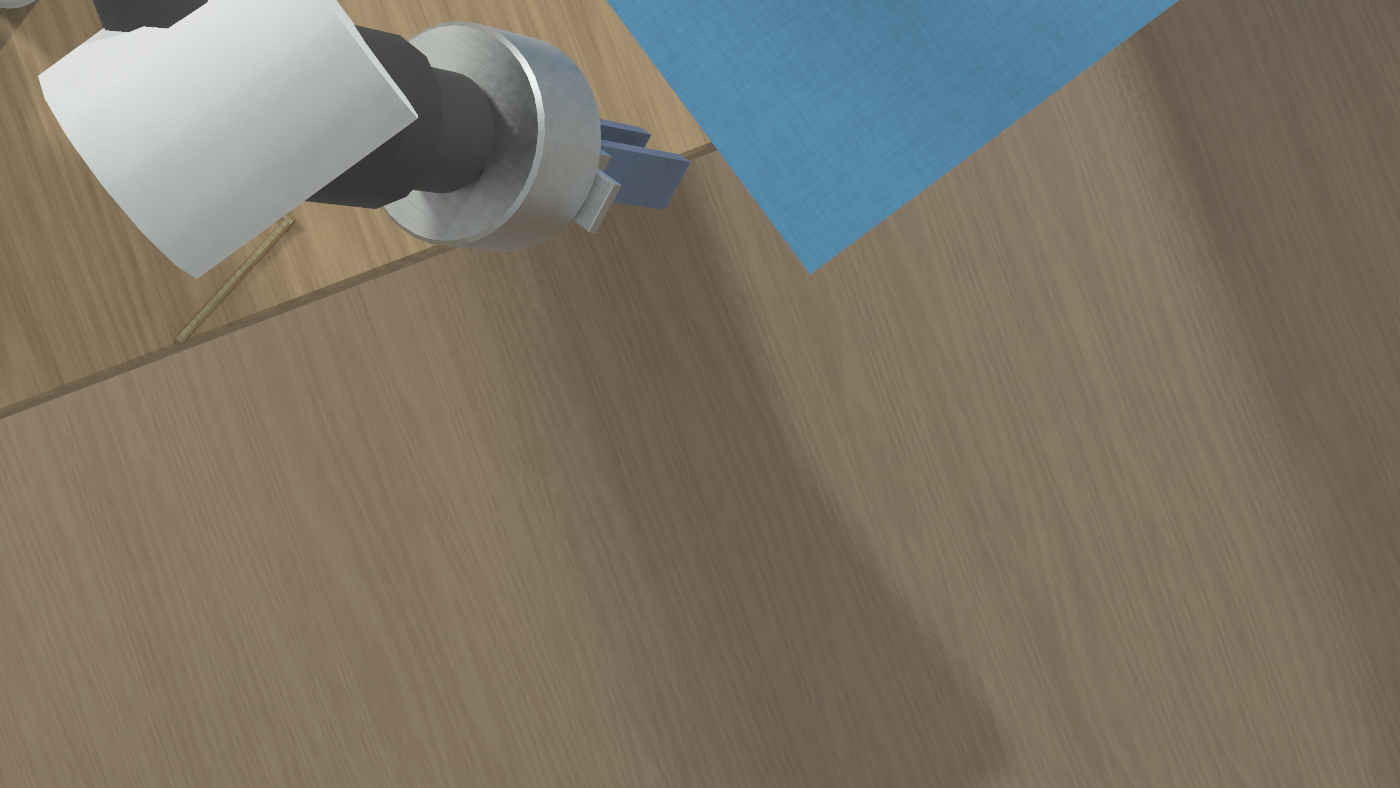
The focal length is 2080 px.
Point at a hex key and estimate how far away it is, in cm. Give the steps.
Position in the image: (235, 277)
Opposite edges: (176, 339), (291, 216)
Span in pixels = sqrt((291 - 176)^2 + (339 - 216)^2) = 168 px
Physical span ≈ 8.1 cm
Depth = focal length * physical span / span in pixels = 2080 * 8.1 / 168 = 100.3 cm
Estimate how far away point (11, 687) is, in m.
1.737
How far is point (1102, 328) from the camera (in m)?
1.735
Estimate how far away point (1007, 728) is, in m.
1.737
